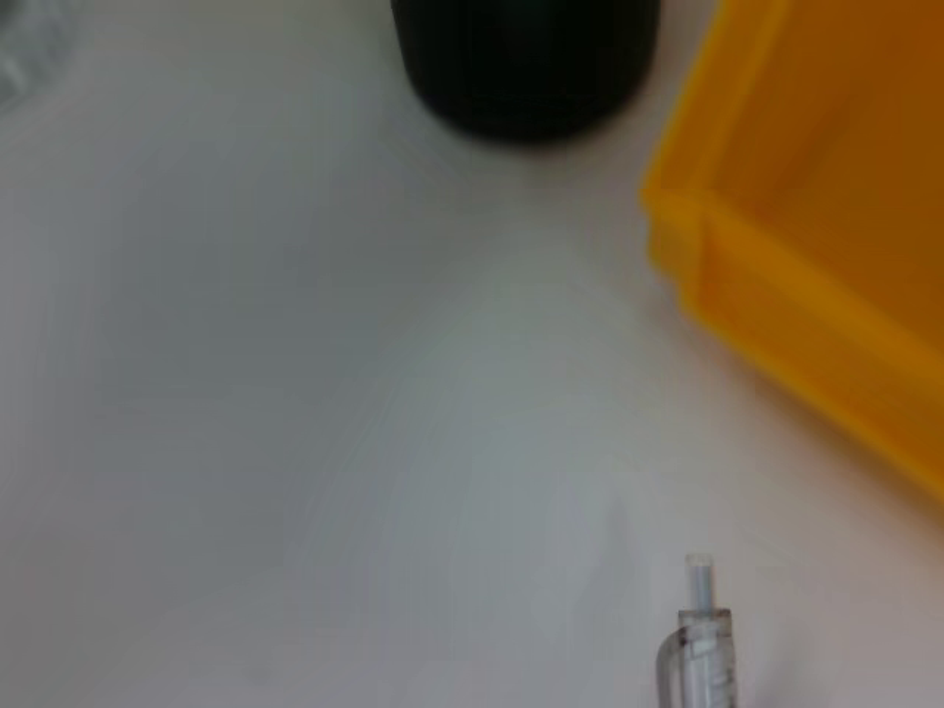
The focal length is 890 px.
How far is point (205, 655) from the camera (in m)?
0.225
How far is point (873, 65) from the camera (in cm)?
25.7
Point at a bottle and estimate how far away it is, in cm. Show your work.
Position in the image: (512, 70)
Edges: (407, 70), (645, 70)
Span in pixels = 645 − 407 = 238 px
Physical span ≈ 7.1 cm
Depth = focal length × physical span ÷ span in pixels = 890 × 7.1 ÷ 238 = 26.6 cm
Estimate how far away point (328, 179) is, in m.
0.275
